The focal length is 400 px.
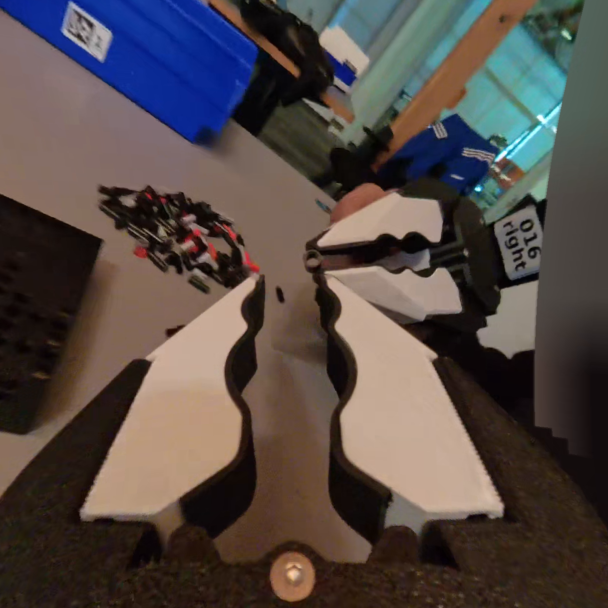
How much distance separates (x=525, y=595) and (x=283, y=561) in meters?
0.033

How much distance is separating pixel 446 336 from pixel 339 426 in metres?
0.182

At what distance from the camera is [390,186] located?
7.981ft

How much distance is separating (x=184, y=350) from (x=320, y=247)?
0.082m

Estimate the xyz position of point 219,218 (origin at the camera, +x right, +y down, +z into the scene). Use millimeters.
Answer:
(-76, -77, 366)

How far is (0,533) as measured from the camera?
0.190 ft

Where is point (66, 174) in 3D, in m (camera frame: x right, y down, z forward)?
(-0.163, -0.088, 0.275)

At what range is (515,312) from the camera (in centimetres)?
185.6

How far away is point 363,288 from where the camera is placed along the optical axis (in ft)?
0.567

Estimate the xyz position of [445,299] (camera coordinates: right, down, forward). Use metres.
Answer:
(0.074, -0.002, 0.213)

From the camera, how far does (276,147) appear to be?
12.368ft

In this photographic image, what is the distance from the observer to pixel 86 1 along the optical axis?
38.3cm

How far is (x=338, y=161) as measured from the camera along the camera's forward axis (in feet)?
7.536

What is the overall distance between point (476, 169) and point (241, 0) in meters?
1.504

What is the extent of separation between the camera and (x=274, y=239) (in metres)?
0.423

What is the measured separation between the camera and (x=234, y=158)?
0.523m
